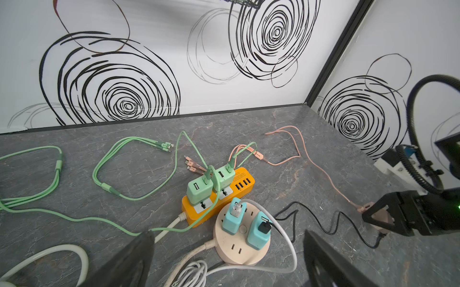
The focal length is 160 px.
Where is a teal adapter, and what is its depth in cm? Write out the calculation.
Location: (235, 212)
Opposite edges: (227, 232), (239, 204)
Span in pixels = sqrt((239 - 227)**2 + (232 - 204)**2) = 30 px
Physical span ~ 5.1 cm
Distance = focal length * physical span / span in pixels = 160 * 5.1 / 30 = 27.2 cm
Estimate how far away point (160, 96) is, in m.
0.50
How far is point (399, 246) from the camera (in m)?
0.35
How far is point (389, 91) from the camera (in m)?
0.54
